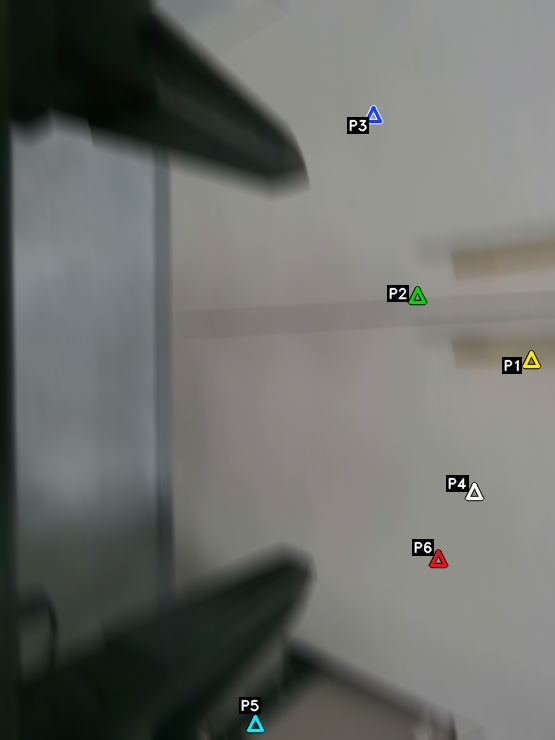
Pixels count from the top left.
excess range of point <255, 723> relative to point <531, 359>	115 mm.
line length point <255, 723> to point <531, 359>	463 mm.
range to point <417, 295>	494 mm.
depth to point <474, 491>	476 mm.
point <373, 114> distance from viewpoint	505 mm.
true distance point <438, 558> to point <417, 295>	259 mm.
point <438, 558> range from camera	505 mm.
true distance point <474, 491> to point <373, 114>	387 mm.
